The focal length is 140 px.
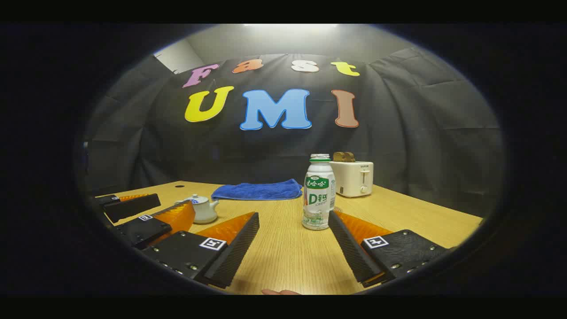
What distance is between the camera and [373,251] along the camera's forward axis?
52 millimetres

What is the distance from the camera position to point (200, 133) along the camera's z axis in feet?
2.090

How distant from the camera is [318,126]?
639 millimetres

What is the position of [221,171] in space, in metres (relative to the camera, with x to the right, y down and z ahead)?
(-0.339, 0.009, 0.672)

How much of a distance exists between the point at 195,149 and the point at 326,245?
807 millimetres

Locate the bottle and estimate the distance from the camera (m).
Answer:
[318, 191], 0.233 m

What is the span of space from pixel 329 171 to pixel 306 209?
95 mm

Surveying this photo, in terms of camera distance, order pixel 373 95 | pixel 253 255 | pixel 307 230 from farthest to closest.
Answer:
pixel 373 95, pixel 307 230, pixel 253 255

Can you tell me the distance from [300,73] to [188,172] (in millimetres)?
981

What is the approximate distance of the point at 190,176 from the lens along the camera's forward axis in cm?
68.0

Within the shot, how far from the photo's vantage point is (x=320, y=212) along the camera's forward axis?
239mm

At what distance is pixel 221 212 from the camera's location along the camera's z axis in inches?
13.00

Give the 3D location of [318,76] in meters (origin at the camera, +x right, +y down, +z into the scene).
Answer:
(0.214, -0.649, 0.590)

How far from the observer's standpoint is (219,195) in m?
0.443

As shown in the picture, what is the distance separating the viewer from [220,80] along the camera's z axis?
1.904 ft

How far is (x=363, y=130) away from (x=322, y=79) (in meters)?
0.430

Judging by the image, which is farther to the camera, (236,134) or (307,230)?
(236,134)

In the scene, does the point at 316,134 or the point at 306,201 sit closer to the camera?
the point at 306,201
